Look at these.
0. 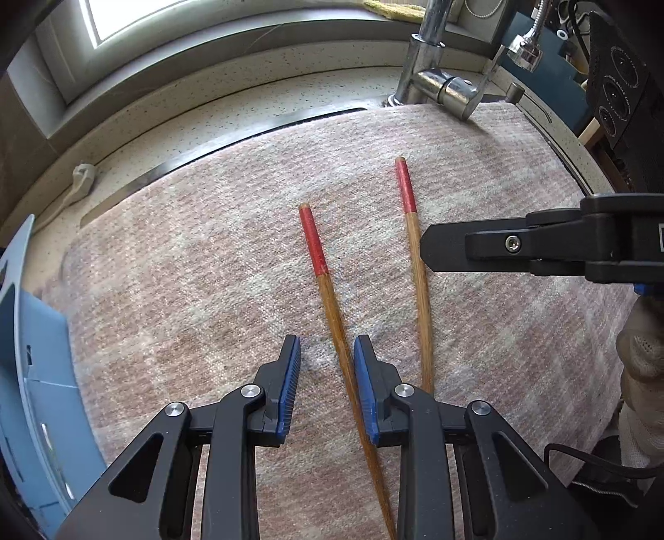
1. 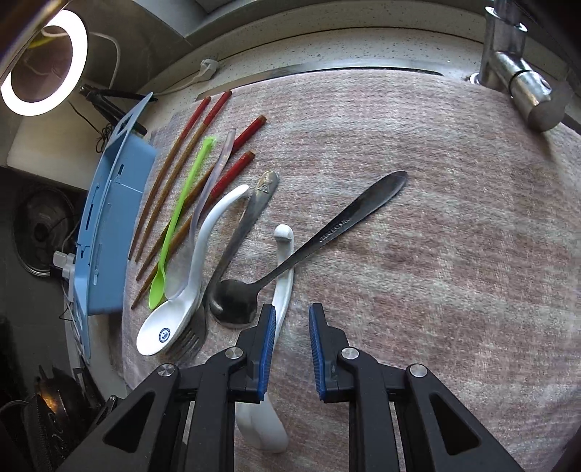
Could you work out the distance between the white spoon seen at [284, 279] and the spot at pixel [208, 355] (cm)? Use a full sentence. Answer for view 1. In the real scene, the white spoon seen at [284, 279] and the spot at pixel [208, 355] are separated by 9.4 cm, point to point.
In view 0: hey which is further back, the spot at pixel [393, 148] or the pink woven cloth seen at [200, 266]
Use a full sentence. Comparing the spot at pixel [393, 148] with the pink woven cloth seen at [200, 266], the object at greater depth is the spot at pixel [393, 148].
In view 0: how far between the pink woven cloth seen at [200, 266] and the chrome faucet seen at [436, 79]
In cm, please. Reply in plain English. Straight-line distance, the pink woven cloth seen at [200, 266] to the chrome faucet seen at [436, 79]: 26.9 cm.
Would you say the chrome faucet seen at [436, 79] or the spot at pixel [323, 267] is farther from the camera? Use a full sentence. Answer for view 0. Of the chrome faucet seen at [436, 79] and the spot at pixel [323, 267], the more distant from the viewpoint is the chrome faucet seen at [436, 79].
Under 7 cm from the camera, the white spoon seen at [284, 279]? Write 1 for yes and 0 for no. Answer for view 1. 0
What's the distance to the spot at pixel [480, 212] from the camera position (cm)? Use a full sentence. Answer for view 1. The depth of the spot at pixel [480, 212] is 9.0 cm.
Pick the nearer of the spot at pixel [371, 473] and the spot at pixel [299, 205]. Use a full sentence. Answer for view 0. In the comparison between the spot at pixel [371, 473] and the spot at pixel [299, 205], the closer to the camera is the spot at pixel [371, 473].
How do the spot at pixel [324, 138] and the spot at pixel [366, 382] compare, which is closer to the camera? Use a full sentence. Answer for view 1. Looking at the spot at pixel [324, 138] and the spot at pixel [366, 382], what sits nearer the lens is the spot at pixel [366, 382].
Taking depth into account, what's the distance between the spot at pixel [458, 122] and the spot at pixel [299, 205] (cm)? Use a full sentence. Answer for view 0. The Euclidean distance from the spot at pixel [458, 122] to the spot at pixel [299, 205] measures 18.8 cm.
